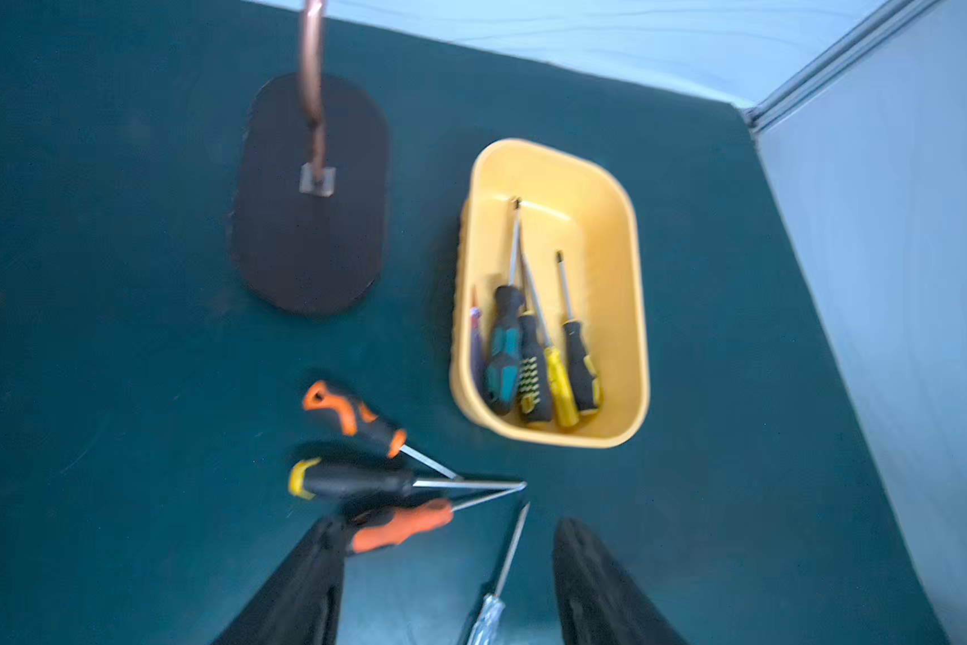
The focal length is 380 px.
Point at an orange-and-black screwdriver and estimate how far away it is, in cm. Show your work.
Pixel: (341, 406)
Edges: (309, 389), (430, 467)
Size in the image = sqrt((430 - 309)^2 + (467 - 389)^2) = 144 px
Real size: about 11.1 cm
Depth = focal length * real size / size in the image = 380 * 11.1 / 144 = 29.3 cm
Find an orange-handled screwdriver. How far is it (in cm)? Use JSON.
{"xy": [383, 528], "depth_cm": 26.1}
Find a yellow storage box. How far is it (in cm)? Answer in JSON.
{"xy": [578, 216], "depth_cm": 40.0}
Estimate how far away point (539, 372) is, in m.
0.327
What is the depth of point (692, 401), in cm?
40.1
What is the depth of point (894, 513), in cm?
44.7
